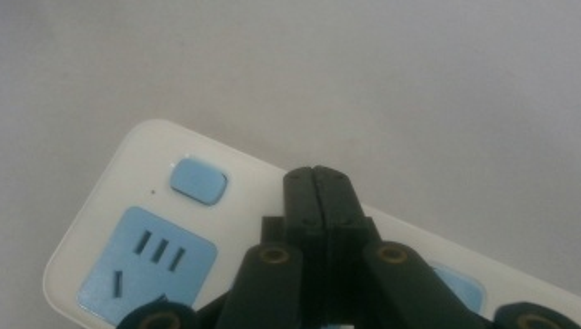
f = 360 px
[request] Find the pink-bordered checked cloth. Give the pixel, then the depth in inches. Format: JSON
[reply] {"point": null, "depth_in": null}
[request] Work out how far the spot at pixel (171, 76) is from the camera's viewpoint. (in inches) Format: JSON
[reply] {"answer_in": 6.5}
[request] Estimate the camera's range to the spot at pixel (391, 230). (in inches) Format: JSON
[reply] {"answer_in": 4.4}
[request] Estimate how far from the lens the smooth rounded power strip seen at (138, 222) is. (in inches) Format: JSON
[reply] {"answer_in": 4.5}
